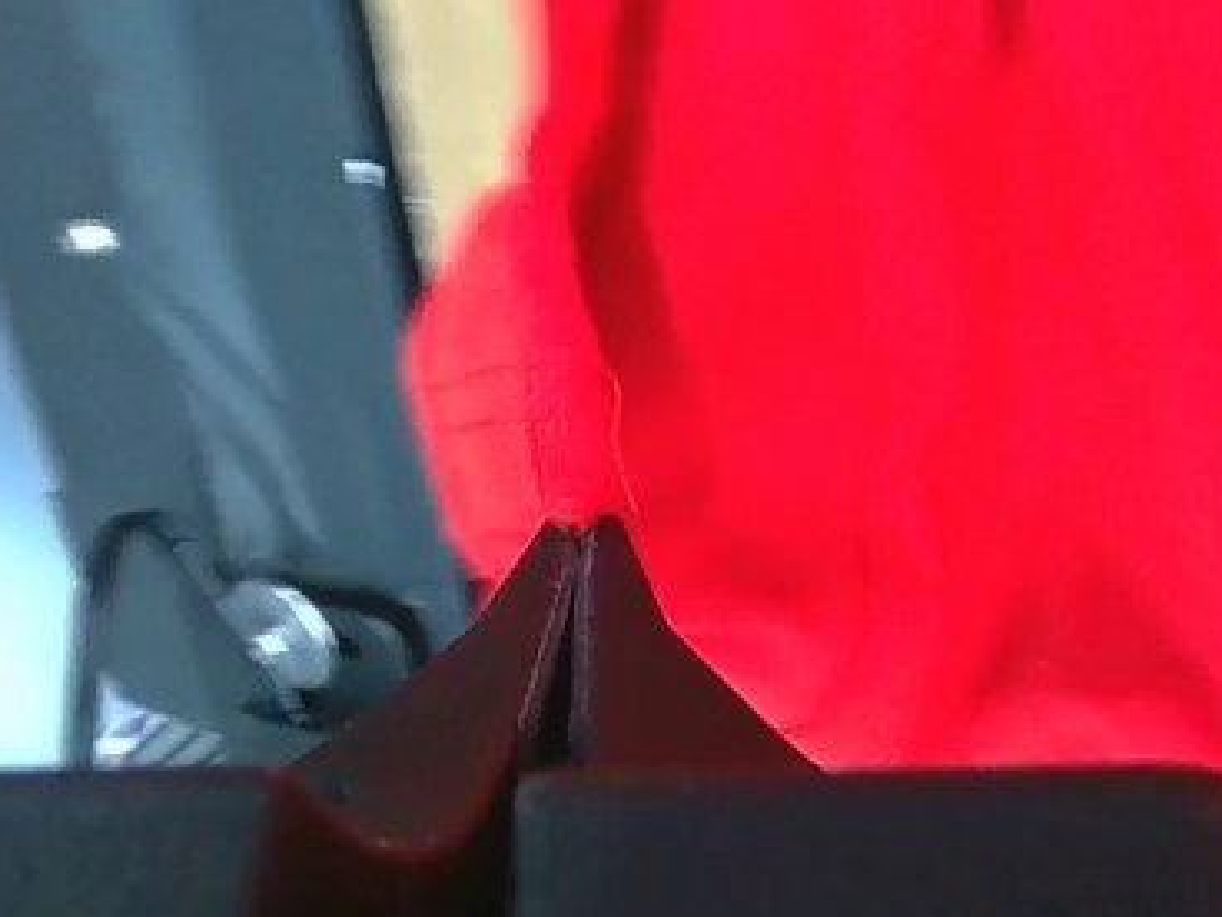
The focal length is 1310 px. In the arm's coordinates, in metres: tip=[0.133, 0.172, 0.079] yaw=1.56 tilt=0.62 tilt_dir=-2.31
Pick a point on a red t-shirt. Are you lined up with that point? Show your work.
Red t-shirt: at (1077, 254)
Spot straight below the gripper: (795, 330)
Error right in the image ≈ 0.040 m
Error up in the image ≈ 0.019 m
Image right, in the arm's axes = (cos(yaw), sin(yaw)) = (cos(1.56), sin(1.56)) = (0.011, 1.000)
Image up, in the arm's axes = (-sin(yaw), cos(yaw)) = (-1.000, 0.011)
Move = error right * image right + error up * image up = 0.040 * (0.011, 1.000) + 0.019 * (-1.000, 0.011) = (-0.019, 0.040) m
Goal = tip + move = (0.133, 0.172) + (-0.019, 0.040) = (0.114, 0.212) m
Length of the move = sqrt((-0.019)^2 + 0.040^2) = 0.044 m
Lined up (within 0.02 m)? 0.044 >= 0.02, so no
